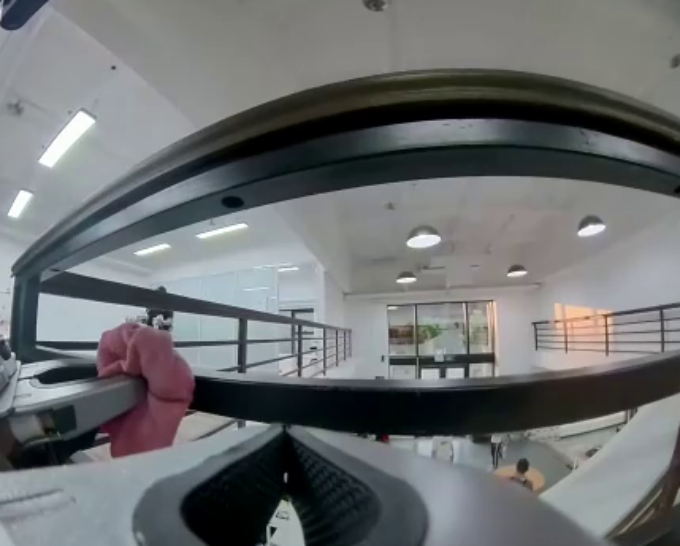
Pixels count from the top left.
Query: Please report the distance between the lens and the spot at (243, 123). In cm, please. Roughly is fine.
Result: 17 cm.
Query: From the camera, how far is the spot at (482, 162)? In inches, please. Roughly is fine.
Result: 7 in.
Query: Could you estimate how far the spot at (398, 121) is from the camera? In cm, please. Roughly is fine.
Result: 16 cm.
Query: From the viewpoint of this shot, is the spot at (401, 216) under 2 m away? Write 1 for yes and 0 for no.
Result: 0
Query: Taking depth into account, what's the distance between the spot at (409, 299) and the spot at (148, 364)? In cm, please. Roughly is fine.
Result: 727 cm.
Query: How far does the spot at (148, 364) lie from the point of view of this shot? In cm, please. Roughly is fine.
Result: 14 cm.
